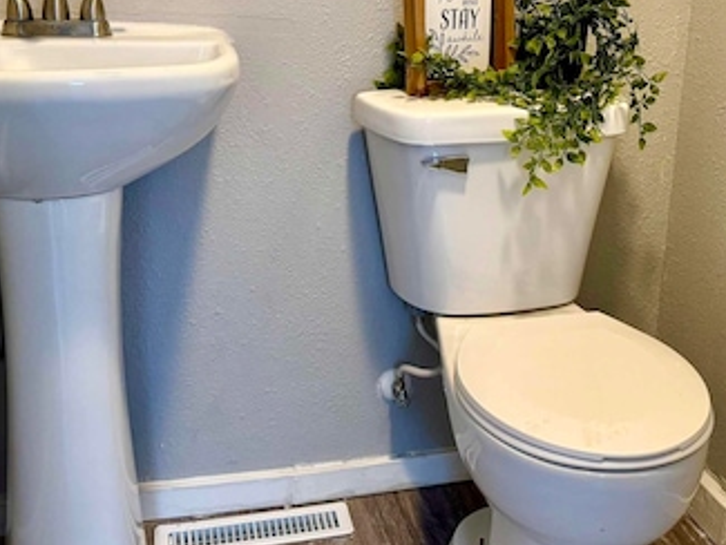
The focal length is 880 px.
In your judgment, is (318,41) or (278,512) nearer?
(318,41)

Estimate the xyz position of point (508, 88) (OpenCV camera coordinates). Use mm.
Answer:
(227, -288, 1349)

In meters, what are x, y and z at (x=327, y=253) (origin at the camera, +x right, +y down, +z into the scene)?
(-0.06, -0.04, 1.54)

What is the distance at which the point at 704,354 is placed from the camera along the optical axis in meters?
1.53

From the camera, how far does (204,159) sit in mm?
1441

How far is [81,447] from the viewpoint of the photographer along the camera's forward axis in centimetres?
133

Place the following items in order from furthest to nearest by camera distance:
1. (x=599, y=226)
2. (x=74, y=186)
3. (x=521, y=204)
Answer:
(x=599, y=226) > (x=521, y=204) > (x=74, y=186)

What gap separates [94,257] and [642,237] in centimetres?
97

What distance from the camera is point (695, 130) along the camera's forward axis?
59.1 inches

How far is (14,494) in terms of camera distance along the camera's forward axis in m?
1.36

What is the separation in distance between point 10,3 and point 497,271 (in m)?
0.80

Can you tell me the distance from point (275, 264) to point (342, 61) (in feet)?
1.19

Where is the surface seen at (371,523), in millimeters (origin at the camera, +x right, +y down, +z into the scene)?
(21, 438, 1621)

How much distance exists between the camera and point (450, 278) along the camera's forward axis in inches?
55.0

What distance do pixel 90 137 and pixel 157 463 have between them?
2.45 ft

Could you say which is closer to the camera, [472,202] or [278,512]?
[472,202]

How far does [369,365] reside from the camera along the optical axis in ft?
5.37

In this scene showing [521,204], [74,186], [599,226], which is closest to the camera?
[74,186]

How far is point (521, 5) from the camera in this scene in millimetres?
1409

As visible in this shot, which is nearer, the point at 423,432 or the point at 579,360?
the point at 579,360

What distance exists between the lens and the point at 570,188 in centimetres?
137

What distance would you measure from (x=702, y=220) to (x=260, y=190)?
0.77m

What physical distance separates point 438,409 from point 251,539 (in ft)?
1.30
